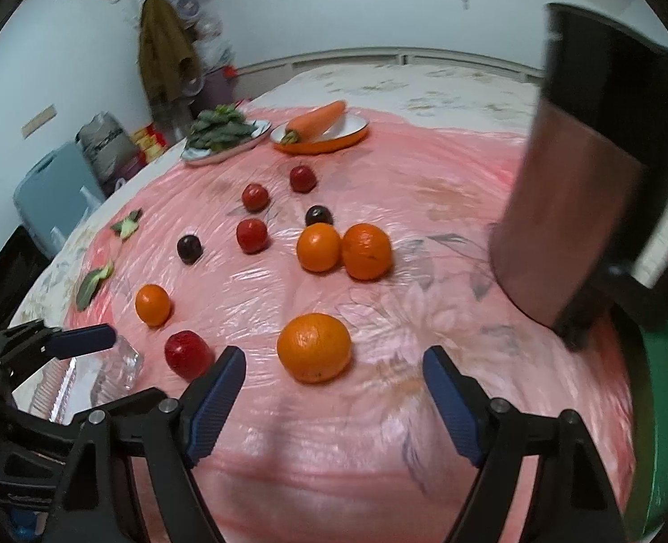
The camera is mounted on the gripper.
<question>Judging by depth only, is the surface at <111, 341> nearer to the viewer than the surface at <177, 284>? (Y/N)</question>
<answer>Y</answer>
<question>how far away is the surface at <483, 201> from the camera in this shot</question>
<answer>It's about 271 mm away.</answer>
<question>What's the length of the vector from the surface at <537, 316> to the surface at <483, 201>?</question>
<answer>Roughly 147 mm in a straight line.</answer>
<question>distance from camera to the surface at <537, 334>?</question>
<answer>About 168 mm.</answer>
